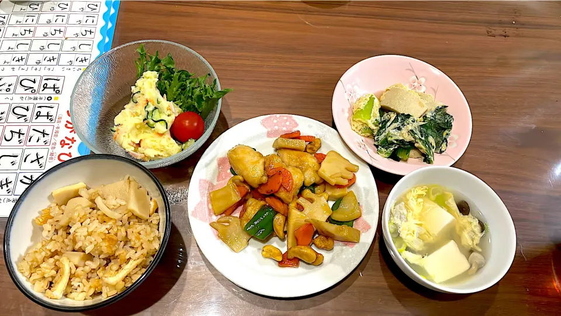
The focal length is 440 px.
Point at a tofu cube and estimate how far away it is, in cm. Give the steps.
Pixel: (446, 263)
Endpoints: (426, 270), (464, 256)
Span in the image = sqrt((464 - 426)^2 + (270 - 256)^2) = 40 px
Real span ≈ 3.9 cm
Distance = focal length * real span / span in the image = 440 * 3.9 / 40 = 42.9 cm
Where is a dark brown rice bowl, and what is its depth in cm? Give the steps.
Pixel: (41, 201)
Endpoints: (8, 271), (144, 167)
Span in the image = sqrt((144 - 8)^2 + (271 - 167)^2) = 171 px
Real span ≈ 15.5 cm
Distance = focal length * real span / span in the image = 440 * 15.5 / 171 = 39.9 cm
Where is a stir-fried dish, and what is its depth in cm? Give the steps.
Pixel: (288, 199)
Endpoints: (211, 201), (356, 199)
Span in the image = sqrt((356 - 211)^2 + (201 - 199)^2) = 145 px
Real span ≈ 14.8 cm
Distance = focal length * real span / span in the image = 440 * 14.8 / 145 = 44.9 cm
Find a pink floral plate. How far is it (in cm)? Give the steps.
Pixel: (250, 256)
Endpoints: (211, 144), (339, 279)
Span in the image = sqrt((339 - 211)^2 + (279 - 144)^2) = 186 px
Real span ≈ 18.8 cm
Distance = focal length * real span / span in the image = 440 * 18.8 / 186 = 44.5 cm
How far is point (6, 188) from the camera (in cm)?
48.1
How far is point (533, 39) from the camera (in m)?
0.624
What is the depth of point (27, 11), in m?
0.604
